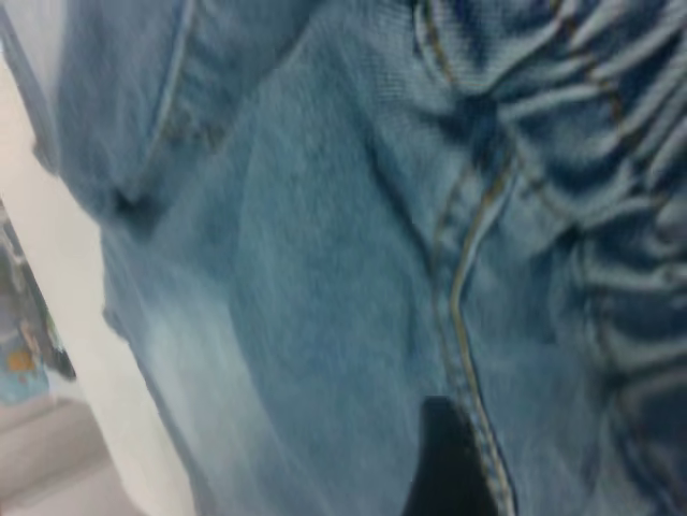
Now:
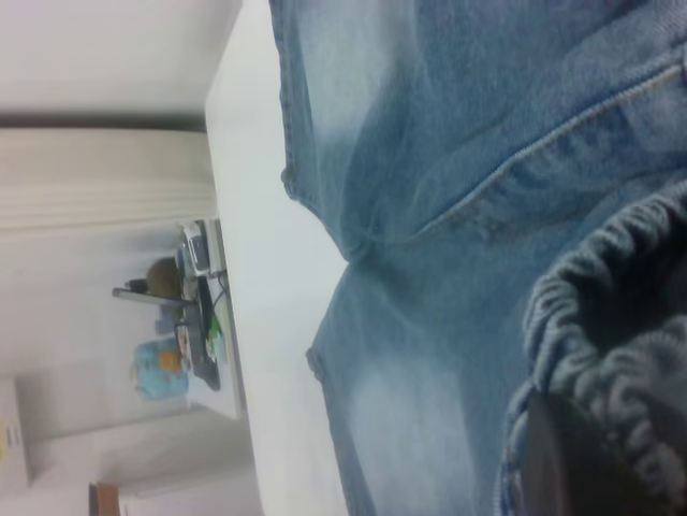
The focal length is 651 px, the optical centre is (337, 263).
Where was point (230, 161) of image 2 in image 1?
out of view
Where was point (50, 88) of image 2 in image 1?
out of view
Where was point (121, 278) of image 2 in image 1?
out of view
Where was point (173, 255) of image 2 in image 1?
out of view
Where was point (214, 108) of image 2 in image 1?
out of view
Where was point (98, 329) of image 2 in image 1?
out of view
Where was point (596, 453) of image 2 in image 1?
on the gripper
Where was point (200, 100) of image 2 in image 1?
out of view
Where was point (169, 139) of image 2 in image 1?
out of view
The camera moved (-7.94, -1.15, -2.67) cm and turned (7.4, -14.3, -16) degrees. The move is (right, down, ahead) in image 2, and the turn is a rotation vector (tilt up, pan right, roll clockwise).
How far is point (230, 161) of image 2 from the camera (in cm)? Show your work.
Match in image 1: out of view, so can't triangulate
Estimated depth ≈ 83.3 cm
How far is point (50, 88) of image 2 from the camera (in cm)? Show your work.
Match in image 1: out of view, so can't triangulate
Estimated depth ≈ 89.3 cm
